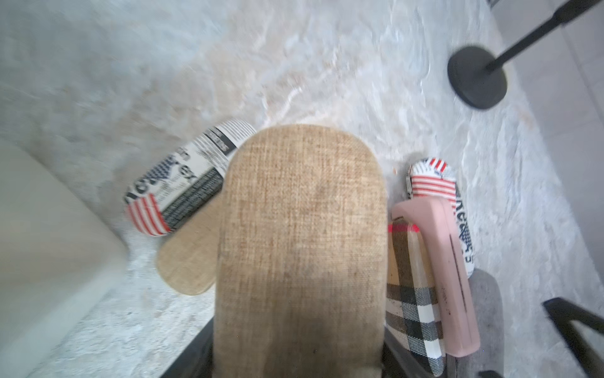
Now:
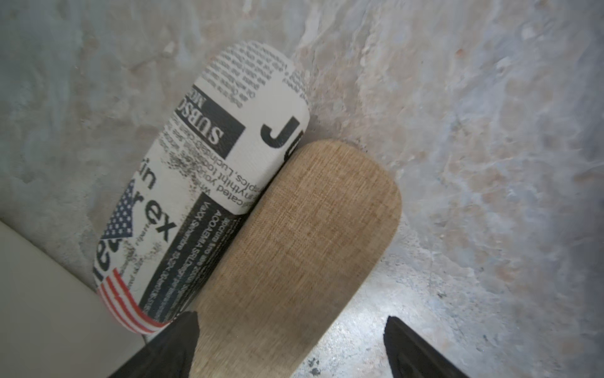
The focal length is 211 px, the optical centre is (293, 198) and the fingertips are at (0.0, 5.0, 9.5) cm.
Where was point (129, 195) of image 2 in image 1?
[169, 161]
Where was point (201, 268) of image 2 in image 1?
[201, 199]
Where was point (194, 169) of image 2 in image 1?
[211, 157]
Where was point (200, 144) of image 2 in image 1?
[216, 149]
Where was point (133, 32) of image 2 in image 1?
[181, 94]
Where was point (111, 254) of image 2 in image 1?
[149, 185]
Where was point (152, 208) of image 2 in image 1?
[184, 168]
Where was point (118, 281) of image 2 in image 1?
[150, 199]
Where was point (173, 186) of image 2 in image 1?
[198, 161]
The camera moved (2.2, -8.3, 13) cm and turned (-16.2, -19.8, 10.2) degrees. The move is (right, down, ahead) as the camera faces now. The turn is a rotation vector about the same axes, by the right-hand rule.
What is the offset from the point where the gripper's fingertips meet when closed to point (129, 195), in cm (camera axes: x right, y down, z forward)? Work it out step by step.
In image 1: (169, 161)
Lens distortion: small
With the camera's turn undone = (169, 161) rotated by (16.2, 19.8, -10.2) degrees = (239, 120)
Shift in x = 239 - 129 = 110 px
Pixels from centre = 239 - 293 = -54 px
Depth = (focal length · move right - pixels from centre · move ahead) / shift = (211 · 2.2 - (-54) · 13) / 110 = (464.2 - (-702)) / 110 = 1166.2 / 110 = 10.6 cm
Right of the camera = (x - centre x) · depth / focal length = (129 - 293) · 10.6 / 211 = -8.2 cm
Down from the camera = (y - centre y) · depth / focal length = (195 - 198) · 10.6 / 211 = -0.2 cm
From the fingertips = (right, down, depth) - fingertips = (-8.2, -0.2, 10.6) - (0.0, 5.0, 9.5) = (-8.2, -5.2, 1.1) cm
Between the fingers? no
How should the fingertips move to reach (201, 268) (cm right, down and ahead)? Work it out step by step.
In image 1: (201, 199)
Lens distortion: small
With the camera's turn undone = (201, 199) rotated by (16.2, 19.8, -10.2) degrees = (274, 149)
Shift in y = 149 - 268 = -119 px
Pixels from centre = 149 - 198 = -49 px
Depth = (focal length · move down - pixels from centre · move ahead) / shift = (211 · (-8.3) - (-49) · 13) / (-119) = (-1751.3 - (-637)) / (-119) = -1114.3 / (-119) = 9.4 cm
Right of the camera ≈ -4.1 cm
Down from the camera ≈ 2.9 cm
From the fingertips = (right, down, depth) - fingertips = (-4.1, 2.9, 9.4) - (0.0, 5.0, 9.5) = (-4.1, -2.1, -0.1) cm
Between the fingers? no
